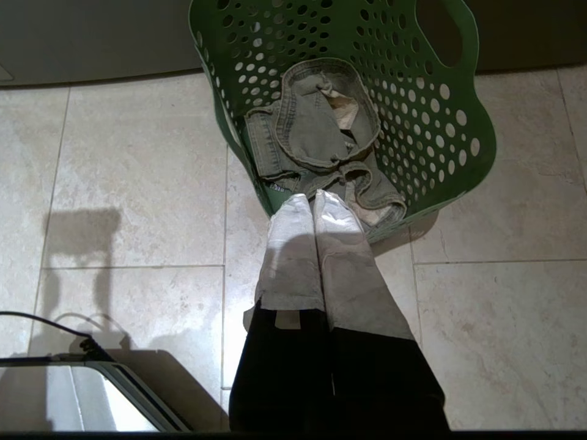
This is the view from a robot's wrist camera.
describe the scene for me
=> The camera looks down past a gripper with pale, wrapped-looking fingers toward a basket with clothing in it. The basket sits on a beige tiled floor. There's a silvery device with a black cable at the lower left, and shadows fall across the tiles.
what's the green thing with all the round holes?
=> a plastic laundry basket
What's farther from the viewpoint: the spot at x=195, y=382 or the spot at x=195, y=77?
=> The spot at x=195, y=77.
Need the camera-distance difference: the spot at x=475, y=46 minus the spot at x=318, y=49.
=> -27.3 centimetres.
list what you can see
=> basket, crumpled clothing, gripper fingers, tiled floor, silvery device, black cable
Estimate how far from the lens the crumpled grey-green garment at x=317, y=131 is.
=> 67.7 centimetres.
